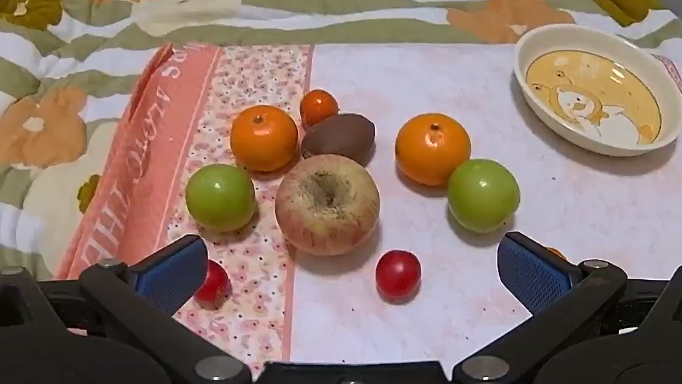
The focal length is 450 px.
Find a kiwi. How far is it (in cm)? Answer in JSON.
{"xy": [344, 134], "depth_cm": 37.0}
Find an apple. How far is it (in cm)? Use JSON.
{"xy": [327, 202], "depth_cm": 29.6}
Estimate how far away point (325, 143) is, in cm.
36.4
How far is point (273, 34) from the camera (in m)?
0.860
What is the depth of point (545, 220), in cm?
34.4
